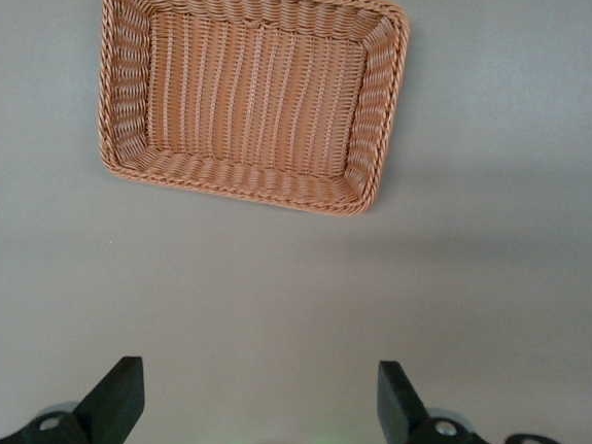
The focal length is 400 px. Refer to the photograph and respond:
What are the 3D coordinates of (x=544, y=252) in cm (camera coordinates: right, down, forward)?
(34.4, 4.3, 55.7)

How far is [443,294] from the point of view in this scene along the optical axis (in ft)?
1.88

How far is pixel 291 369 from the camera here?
1.977 ft

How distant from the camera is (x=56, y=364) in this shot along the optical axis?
608mm

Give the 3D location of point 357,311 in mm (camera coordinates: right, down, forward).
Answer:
(90, 131, 580)

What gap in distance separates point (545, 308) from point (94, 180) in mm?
664

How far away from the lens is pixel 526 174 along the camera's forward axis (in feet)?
1.75

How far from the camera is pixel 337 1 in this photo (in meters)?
0.43

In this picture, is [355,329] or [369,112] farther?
[355,329]

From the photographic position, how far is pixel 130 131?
51.0 centimetres

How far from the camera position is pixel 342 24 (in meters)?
0.47

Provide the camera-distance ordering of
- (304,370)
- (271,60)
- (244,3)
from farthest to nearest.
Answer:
(304,370), (271,60), (244,3)

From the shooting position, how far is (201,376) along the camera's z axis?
60.8cm

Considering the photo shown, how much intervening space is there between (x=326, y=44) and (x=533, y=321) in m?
0.48

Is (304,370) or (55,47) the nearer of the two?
(55,47)

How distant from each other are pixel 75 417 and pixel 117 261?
50.3 centimetres

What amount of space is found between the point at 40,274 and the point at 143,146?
9.99 inches

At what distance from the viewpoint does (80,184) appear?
0.55 meters

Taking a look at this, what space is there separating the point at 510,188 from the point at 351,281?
0.810ft

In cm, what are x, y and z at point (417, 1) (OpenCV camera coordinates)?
(14.7, -26.7, 49.1)

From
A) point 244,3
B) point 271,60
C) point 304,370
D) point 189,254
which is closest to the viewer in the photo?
point 244,3

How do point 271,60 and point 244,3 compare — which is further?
point 271,60

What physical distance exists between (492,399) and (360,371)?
20.8 cm
